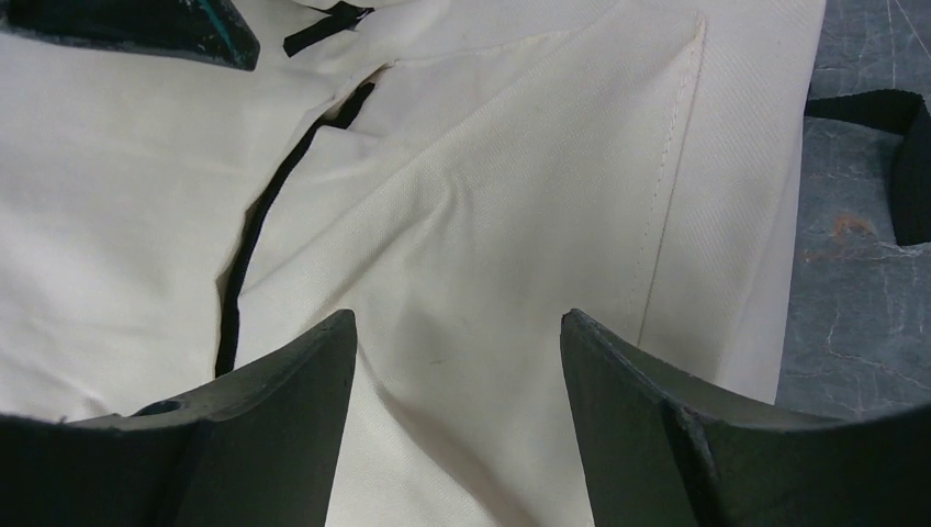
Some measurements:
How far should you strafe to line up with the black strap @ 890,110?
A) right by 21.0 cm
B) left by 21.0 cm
A) right by 21.0 cm
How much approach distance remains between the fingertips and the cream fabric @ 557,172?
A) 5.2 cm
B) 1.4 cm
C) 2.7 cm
A) 5.2 cm
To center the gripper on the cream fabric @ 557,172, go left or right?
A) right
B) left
A) right
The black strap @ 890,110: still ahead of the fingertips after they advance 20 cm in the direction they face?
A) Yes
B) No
B) No
